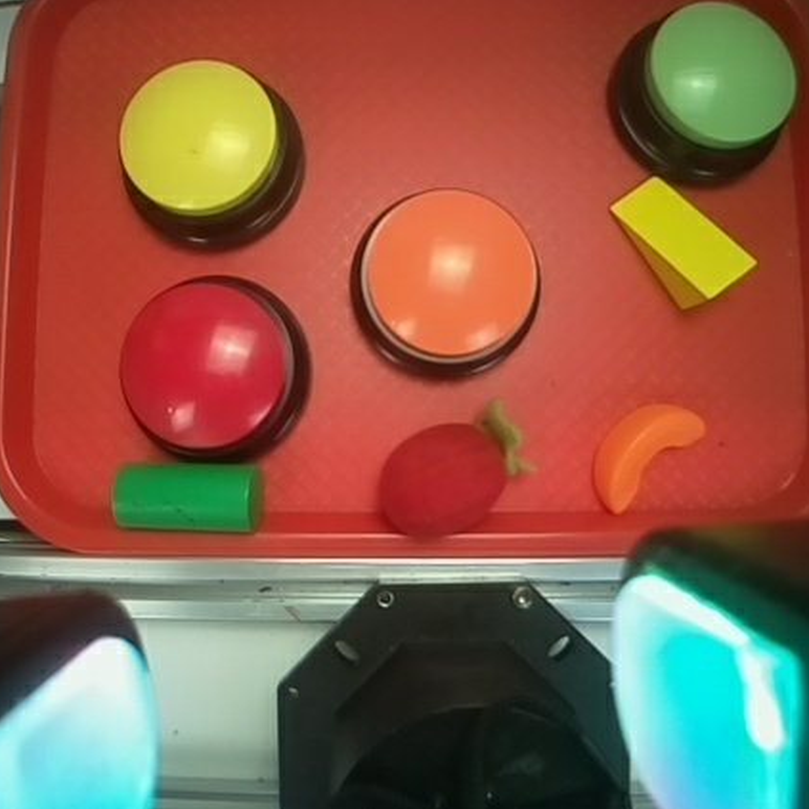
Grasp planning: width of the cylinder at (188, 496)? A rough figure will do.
3 cm
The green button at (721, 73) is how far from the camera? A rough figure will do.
27 cm
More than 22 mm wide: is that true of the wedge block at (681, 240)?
yes
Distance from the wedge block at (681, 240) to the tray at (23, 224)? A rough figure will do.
30 cm
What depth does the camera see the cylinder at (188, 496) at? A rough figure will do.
26 cm
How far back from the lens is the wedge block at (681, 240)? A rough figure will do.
28 cm
